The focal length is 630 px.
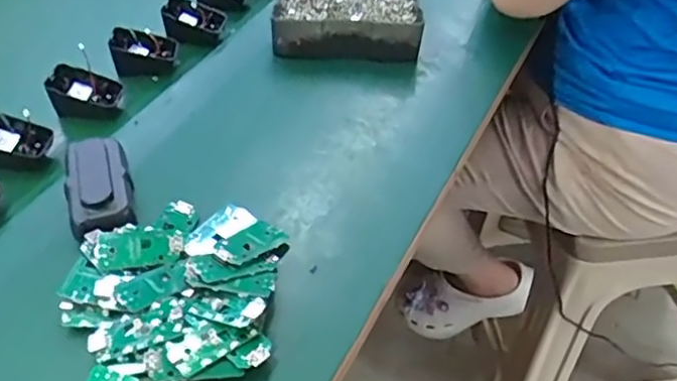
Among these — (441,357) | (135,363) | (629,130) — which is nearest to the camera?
(135,363)

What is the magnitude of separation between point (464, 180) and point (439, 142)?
0.729ft

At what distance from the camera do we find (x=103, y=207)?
48.5 centimetres

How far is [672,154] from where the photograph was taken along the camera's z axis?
746 millimetres

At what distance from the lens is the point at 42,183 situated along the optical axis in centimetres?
55.5

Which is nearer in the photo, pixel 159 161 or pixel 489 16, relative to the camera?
pixel 159 161

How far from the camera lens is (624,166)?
0.764 metres

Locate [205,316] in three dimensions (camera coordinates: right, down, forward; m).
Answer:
(-0.091, 0.086, 0.424)

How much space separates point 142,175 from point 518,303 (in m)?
0.800

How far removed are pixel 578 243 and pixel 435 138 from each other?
1.140 ft

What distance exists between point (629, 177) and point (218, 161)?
0.498 meters

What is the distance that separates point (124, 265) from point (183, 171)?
0.105 meters

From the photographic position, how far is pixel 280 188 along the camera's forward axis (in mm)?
539

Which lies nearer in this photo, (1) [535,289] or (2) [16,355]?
(2) [16,355]

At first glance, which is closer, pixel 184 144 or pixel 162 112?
pixel 184 144

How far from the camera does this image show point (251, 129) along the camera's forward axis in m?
0.588

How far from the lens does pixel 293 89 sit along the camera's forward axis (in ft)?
2.148

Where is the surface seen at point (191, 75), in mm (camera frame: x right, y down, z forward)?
(-160, -125, 679)

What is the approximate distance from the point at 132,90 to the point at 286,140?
20.7 centimetres

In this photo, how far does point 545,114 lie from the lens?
2.615ft

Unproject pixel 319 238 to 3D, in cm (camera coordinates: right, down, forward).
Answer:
(-1.6, 3.8, 50.8)

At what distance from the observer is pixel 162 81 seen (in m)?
0.667

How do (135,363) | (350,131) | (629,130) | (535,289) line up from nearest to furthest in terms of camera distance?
(135,363), (350,131), (629,130), (535,289)
